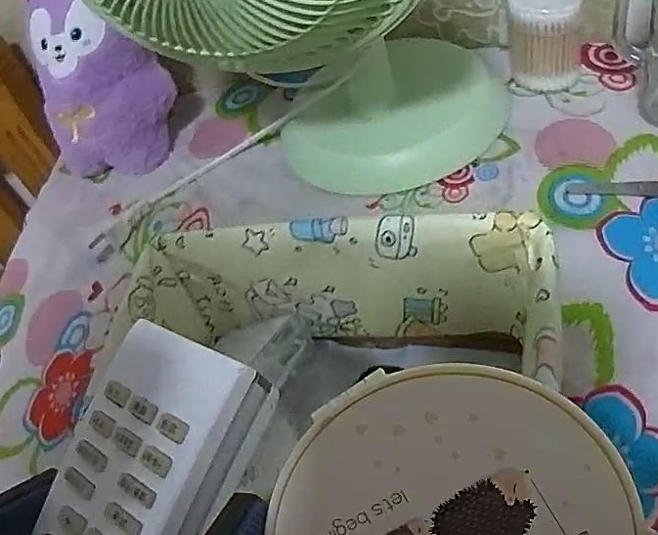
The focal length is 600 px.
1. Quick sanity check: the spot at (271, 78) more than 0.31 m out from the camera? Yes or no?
Yes
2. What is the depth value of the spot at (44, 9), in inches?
17.2 in
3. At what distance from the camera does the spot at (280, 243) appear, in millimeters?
275 mm
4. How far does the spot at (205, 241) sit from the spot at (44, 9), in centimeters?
31.8 cm
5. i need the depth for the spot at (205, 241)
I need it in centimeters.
28.9 cm
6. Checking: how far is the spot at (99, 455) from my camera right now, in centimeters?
13.6 cm
